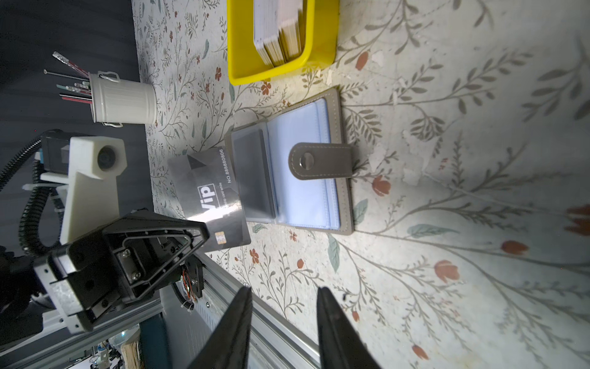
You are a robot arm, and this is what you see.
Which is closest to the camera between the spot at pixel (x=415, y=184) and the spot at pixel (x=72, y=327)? Going with the spot at pixel (x=415, y=184).
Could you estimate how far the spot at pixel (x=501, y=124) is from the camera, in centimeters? Looks like 9.7 centimetres.
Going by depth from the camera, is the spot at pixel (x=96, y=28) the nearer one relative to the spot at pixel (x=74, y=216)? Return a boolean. false
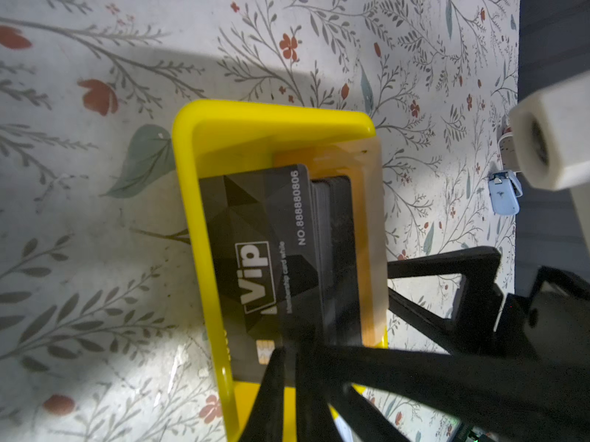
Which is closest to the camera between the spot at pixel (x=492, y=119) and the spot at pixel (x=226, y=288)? Going with the spot at pixel (x=226, y=288).
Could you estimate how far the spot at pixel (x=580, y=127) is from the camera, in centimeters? Looks like 7.6 centimetres.
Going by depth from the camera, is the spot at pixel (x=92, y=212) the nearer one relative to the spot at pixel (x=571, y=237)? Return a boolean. true
